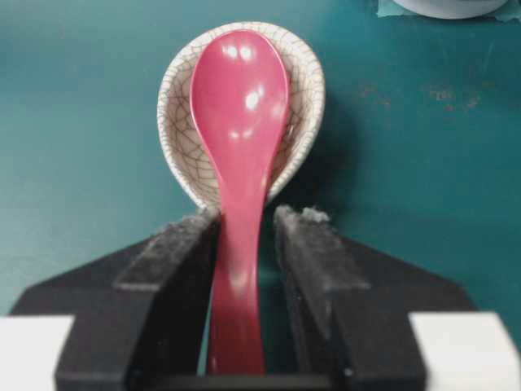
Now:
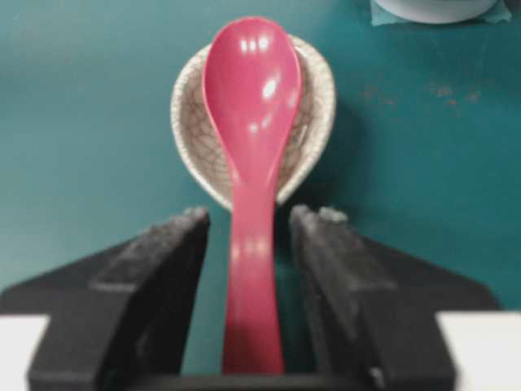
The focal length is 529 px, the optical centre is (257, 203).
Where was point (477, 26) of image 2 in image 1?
[487, 23]
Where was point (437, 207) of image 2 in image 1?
[421, 219]
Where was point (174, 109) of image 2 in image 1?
[161, 103]
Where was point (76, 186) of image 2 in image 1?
[64, 171]
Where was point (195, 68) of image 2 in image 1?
[185, 60]
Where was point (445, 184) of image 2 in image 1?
[432, 195]
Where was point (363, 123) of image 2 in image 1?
[356, 123]
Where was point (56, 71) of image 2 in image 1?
[52, 47]
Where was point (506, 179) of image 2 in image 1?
[495, 194]
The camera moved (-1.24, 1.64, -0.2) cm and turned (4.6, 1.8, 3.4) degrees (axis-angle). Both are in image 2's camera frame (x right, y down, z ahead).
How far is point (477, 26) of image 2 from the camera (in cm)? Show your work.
Match in image 1: (487, 23)
Lens distortion: small
Corrected for the turn = (487, 23) rotated by (-4.6, -1.8, -3.4) degrees = (453, 59)
Disparity in y = 59 − 26 = 33 px
Pixels from centre = 59 − 203 = -144 px
Depth = (focal length × move down − pixels from centre × move ahead) ÷ disparity = (529 × 1.64 − (-144) × (-0.2)) ÷ 33 = (867.56 − 28.8) ÷ 33 = 838.76 ÷ 33 = 25.4 cm
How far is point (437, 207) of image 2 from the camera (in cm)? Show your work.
Match in image 1: (421, 219)
Lens distortion: small
Corrected for the turn = (421, 219) rotated by (-4.6, -1.8, -3.4) degrees = (406, 252)
Disparity in y = 252 − 207 = 45 px
Pixels from centre = 252 − 203 = 49 px
Depth = (focal length × move down − pixels from centre × move ahead) ÷ disparity = (529 × 1.64 − 49 × (-0.2)) ÷ 45 = (867.56 − (-9.8)) ÷ 45 = 877.36 ÷ 45 = 19.5 cm
